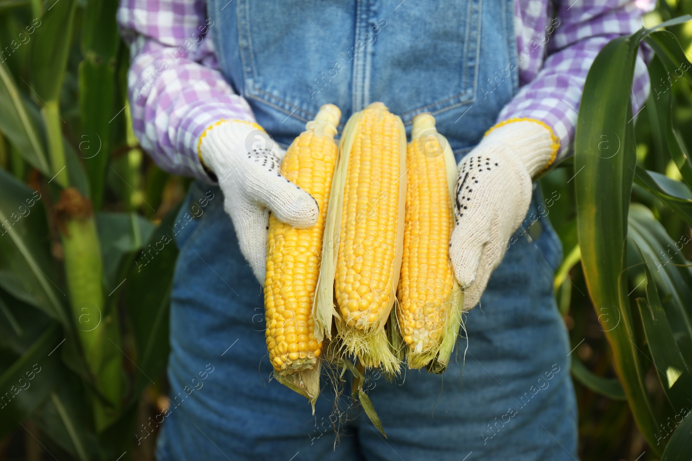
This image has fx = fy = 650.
farther item, the corn cob at pixel column 299, row 255 vs pixel column 494, row 74 = Pixel column 494, row 74.
real distance the green corn leaf at pixel column 612, row 208 to the corn cob at pixel column 299, row 255 = 255 millimeters.
lens-to-shirt cuff at pixel column 203, row 122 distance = 516 millimeters.
dist the yellow cuff trim on glove at pixel column 543, row 124 to the shirt cuff at pixel column 203, row 122 = 268 millimeters.
the white knit glove at pixel column 494, row 198 camera range = 477 millimeters.
